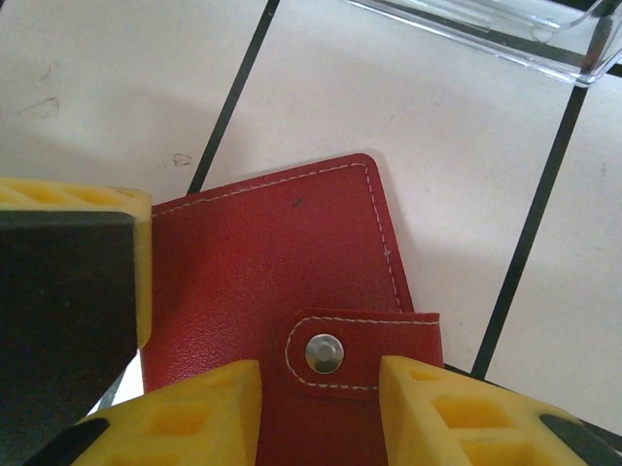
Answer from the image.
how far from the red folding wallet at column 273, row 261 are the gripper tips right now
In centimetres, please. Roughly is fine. 3 centimetres
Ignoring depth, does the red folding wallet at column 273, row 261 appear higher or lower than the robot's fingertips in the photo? higher
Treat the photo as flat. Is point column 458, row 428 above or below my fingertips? below
